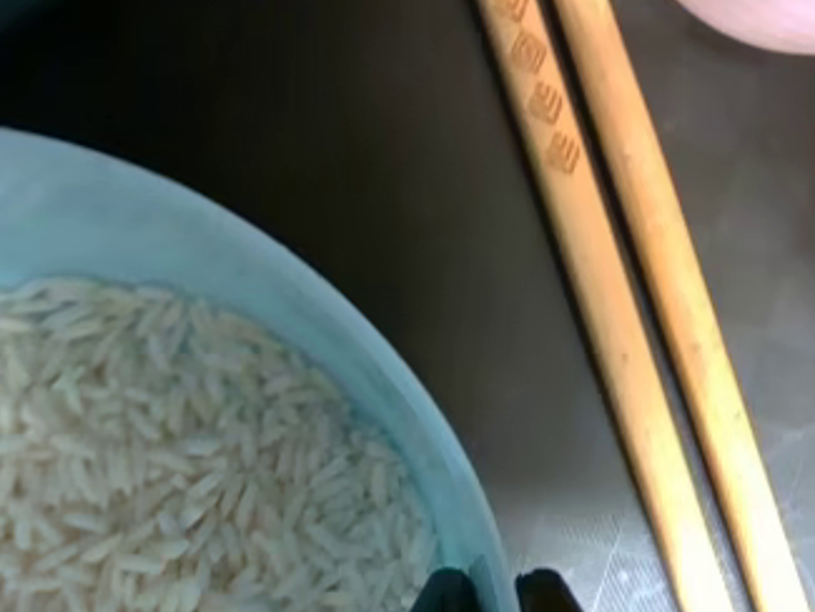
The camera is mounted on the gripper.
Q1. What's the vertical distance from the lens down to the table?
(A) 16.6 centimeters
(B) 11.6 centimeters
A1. B

